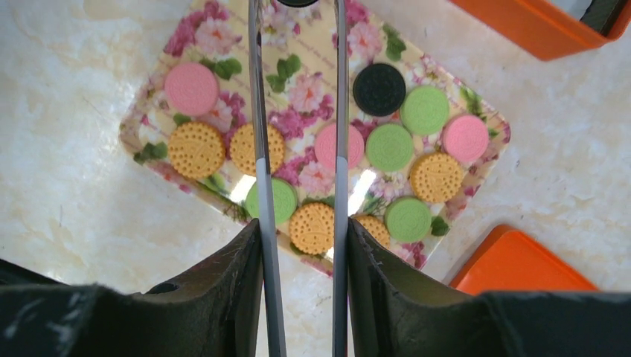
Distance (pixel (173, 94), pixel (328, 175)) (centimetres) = 15.1
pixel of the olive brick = not in the image
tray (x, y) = (305, 93)
